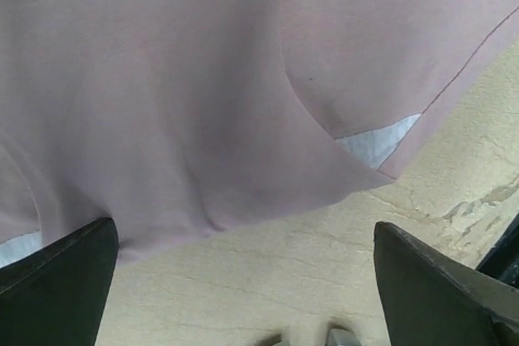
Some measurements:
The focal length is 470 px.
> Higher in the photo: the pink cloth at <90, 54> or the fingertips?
the pink cloth at <90, 54>
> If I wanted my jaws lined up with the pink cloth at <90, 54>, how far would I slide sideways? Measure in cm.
3.6 centimetres to the left
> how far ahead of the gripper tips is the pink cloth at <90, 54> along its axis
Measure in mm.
roughly 12 millimetres
